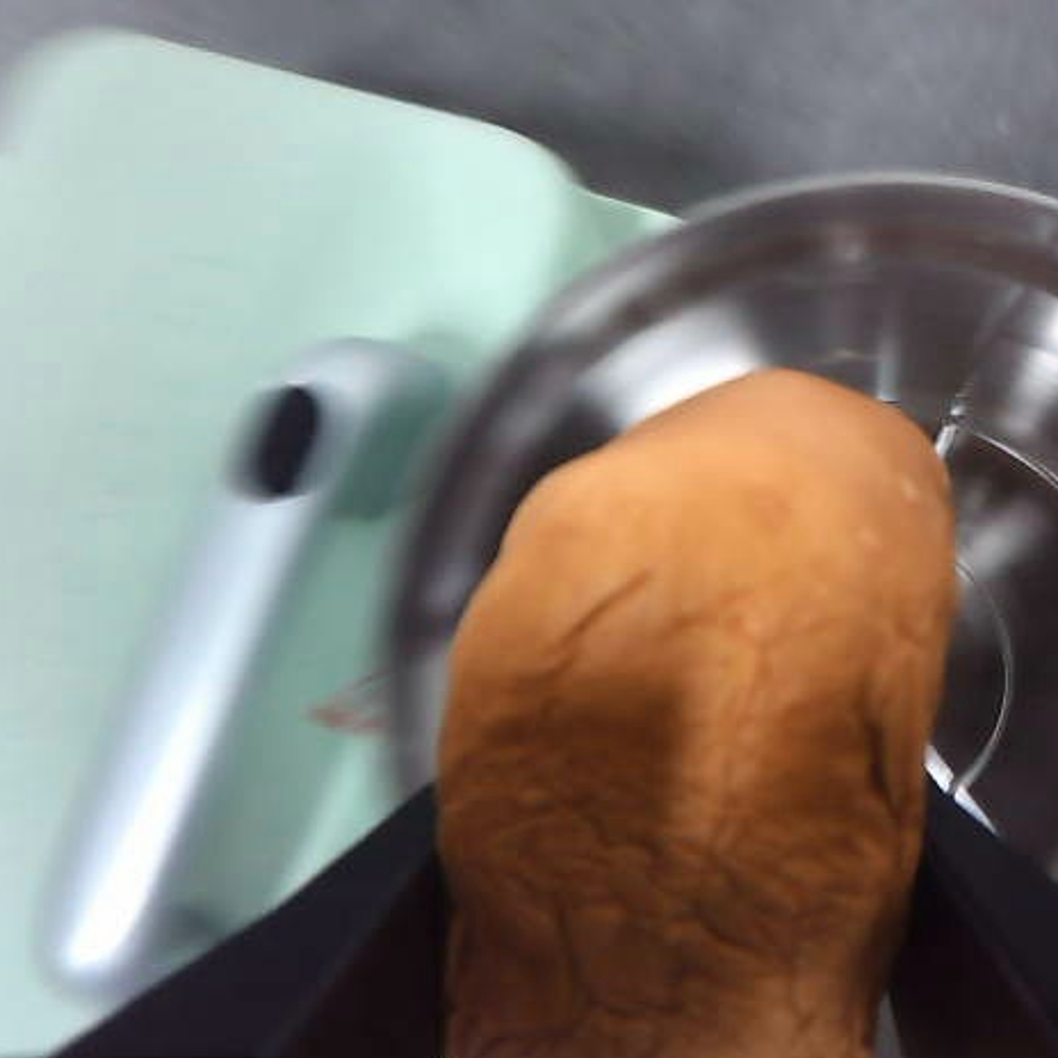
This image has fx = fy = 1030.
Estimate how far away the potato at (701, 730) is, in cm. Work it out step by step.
Real span ~ 4.2 cm
Endpoints: (441, 730), (931, 730)
Span in the image = 931 - 441 = 490 px
Distance from the camera = focal length * real span / span in the image = 1030 * 4.2 / 490 = 8.8 cm
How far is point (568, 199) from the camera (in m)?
0.23
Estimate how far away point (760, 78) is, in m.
0.31
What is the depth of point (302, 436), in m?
0.19
